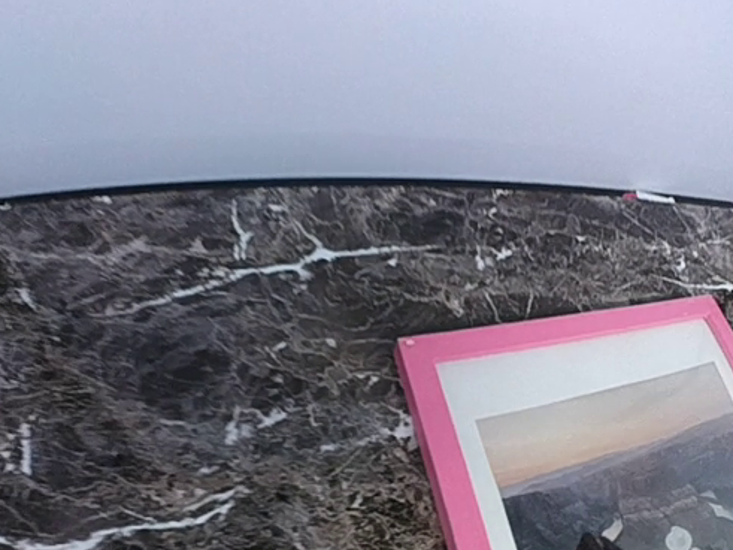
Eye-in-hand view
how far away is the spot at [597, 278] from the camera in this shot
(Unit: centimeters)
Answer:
44.9 centimetres
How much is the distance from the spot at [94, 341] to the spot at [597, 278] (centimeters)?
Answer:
43.4 centimetres
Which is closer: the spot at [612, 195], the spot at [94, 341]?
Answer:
the spot at [94, 341]
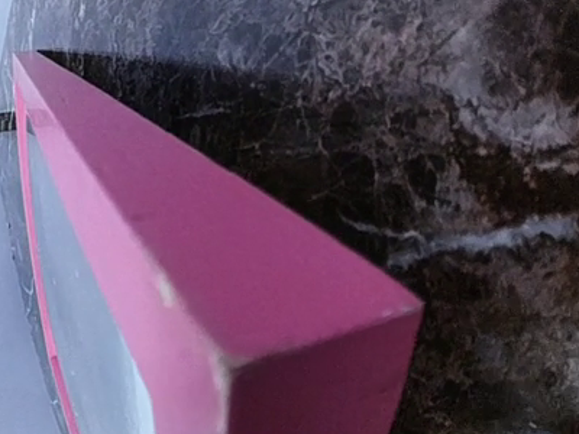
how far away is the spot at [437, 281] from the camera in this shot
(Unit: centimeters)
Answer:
10.3 centimetres
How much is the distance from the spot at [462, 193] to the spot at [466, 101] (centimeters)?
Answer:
1.8 centimetres
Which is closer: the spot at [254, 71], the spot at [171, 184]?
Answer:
the spot at [171, 184]
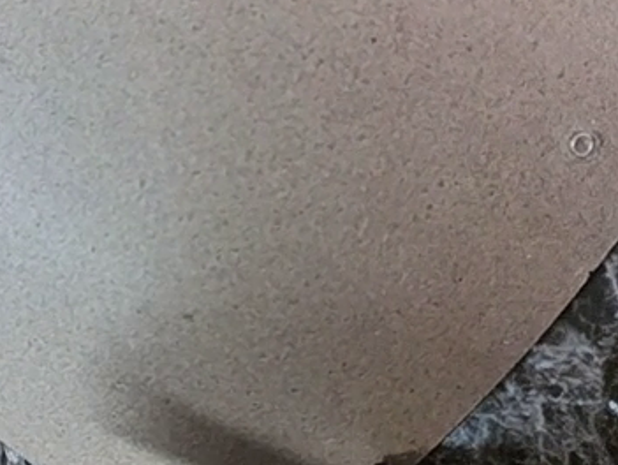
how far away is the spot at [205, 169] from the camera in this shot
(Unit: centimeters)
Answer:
10.6 centimetres
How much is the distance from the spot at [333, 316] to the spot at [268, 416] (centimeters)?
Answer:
2.4 centimetres
